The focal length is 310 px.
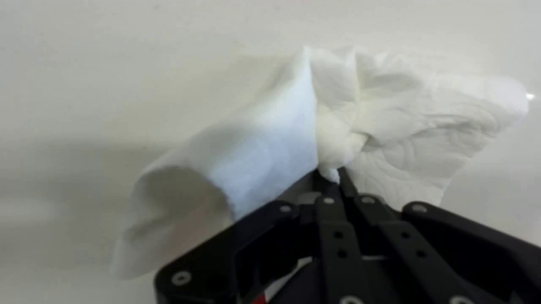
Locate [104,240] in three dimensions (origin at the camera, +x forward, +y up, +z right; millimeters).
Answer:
(163, -46, -88)

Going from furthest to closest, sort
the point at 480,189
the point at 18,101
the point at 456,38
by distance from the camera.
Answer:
the point at 480,189, the point at 456,38, the point at 18,101

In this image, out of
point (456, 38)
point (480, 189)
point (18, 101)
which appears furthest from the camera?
point (480, 189)

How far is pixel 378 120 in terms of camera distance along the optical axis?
0.498ft

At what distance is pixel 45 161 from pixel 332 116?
0.134 meters

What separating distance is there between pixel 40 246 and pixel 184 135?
0.094 m

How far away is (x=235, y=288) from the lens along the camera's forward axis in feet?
0.289

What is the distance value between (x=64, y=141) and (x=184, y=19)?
0.075 meters

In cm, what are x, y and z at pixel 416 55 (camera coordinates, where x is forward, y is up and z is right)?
(15.4, 4.9, 7.2)

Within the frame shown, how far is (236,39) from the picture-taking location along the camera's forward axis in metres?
0.132

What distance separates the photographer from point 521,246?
99mm

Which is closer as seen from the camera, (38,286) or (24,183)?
(24,183)

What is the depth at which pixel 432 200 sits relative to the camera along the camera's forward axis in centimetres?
16.6

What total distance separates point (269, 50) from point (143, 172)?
82 mm

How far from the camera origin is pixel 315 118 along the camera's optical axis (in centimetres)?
15.3

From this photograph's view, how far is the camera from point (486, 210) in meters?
0.216

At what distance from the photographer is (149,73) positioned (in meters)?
0.131

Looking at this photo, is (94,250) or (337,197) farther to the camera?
(94,250)

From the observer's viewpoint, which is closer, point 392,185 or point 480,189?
point 392,185

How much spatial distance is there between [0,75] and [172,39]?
66 millimetres

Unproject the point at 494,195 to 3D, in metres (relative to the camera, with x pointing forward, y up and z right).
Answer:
(0.211, -0.029, 0.151)

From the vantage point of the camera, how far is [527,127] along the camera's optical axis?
0.626 ft

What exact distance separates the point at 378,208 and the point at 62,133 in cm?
13.6
